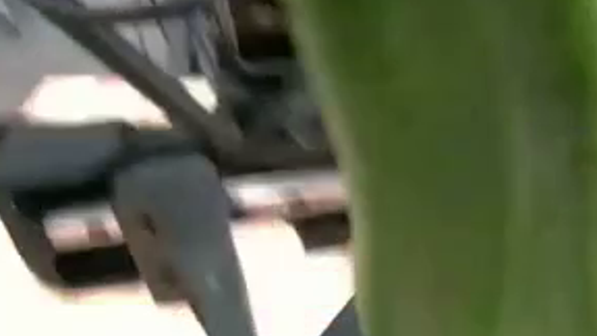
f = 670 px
What depth does the camera see the point at 473,106 at in inches? Tell me briefly. -> 2.3 inches, roughly.
Of the point at 216,179 and the point at 419,123, is the latter farther from the camera? -> No.
Are the camera and the point at 187,318 less than 10 inches apart? -> No.
Tell me the distance from the camera to the point at 452,262. [inches] Tell me briefly. -> 2.4 inches from the camera.
Ranking the point at 100,220 and the point at 513,210 by distance from the camera, which comes out farther? Answer in a sentence. -> My answer is the point at 100,220.
what is distance between the point at 513,210 and the point at 100,220
[inches] Answer in a sentence. -> It's about 6.5 inches.
How far is the point at 452,262 from the point at 187,318 in inches? Answer in a sentence. -> They're about 15.4 inches apart.
